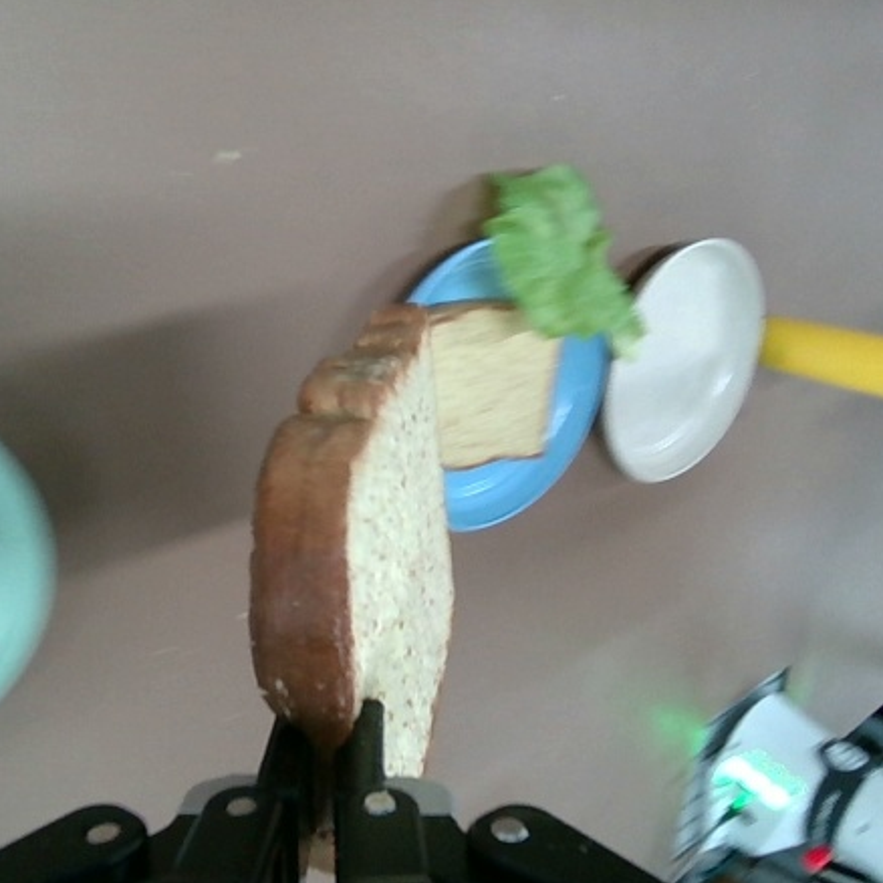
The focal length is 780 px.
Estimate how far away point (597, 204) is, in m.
0.543
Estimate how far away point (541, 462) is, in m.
0.571
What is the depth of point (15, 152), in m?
0.331
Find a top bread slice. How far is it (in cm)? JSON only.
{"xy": [351, 561], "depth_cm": 13.9}
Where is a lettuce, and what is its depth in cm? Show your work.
Location: (547, 236)
Edge pixels: (525, 177), (585, 337)
Apparent span = √((585 - 525)² + (337 - 177)²) = 171 px
True span ≈ 10.6 cm
Distance = focal length · true span / apparent span = 780 · 10.6 / 171 = 48.4 cm
